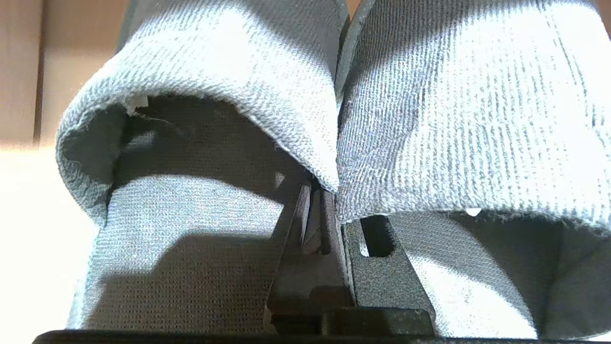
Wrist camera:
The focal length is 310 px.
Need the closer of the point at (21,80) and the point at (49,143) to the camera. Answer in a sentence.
That would be the point at (21,80).
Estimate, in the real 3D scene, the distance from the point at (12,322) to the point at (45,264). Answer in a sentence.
They're about 8.0 centimetres apart.
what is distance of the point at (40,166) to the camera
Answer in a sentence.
I'd say 43.2 centimetres.
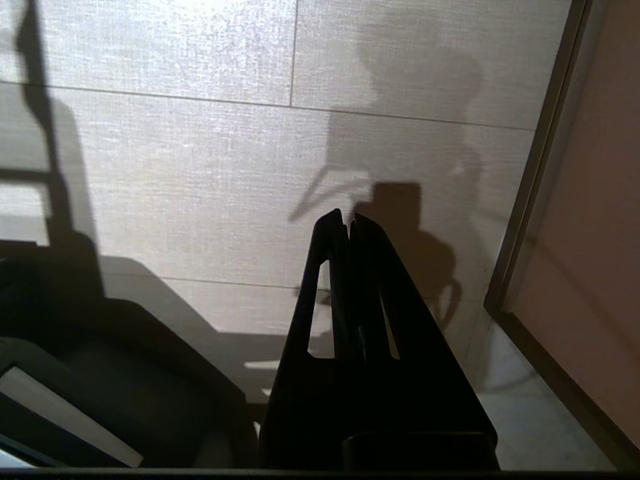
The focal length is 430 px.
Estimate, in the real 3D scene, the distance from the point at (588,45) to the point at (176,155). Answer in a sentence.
They're about 39.1 centimetres apart.
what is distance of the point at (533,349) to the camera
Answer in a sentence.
I'd say 40.5 centimetres.
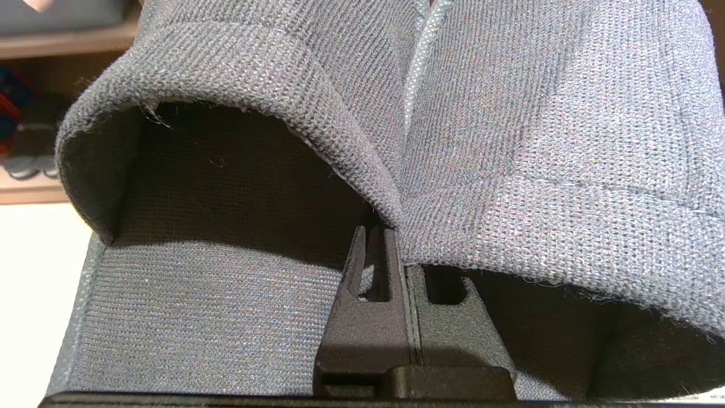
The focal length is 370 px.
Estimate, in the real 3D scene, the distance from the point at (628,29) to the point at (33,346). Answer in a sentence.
They're about 106.9 centimetres apart.
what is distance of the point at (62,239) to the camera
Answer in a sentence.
I'd say 88.4 centimetres.
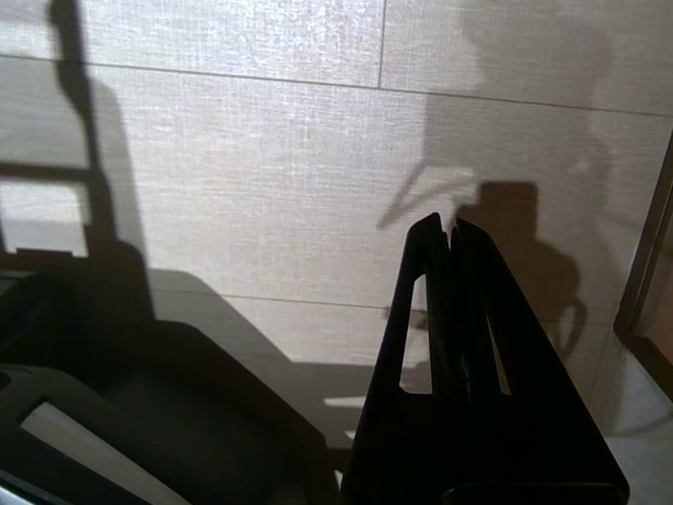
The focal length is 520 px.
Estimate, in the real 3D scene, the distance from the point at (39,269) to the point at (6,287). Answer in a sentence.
They're about 8.6 centimetres apart.
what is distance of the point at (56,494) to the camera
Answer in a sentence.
I'd say 28.4 centimetres.
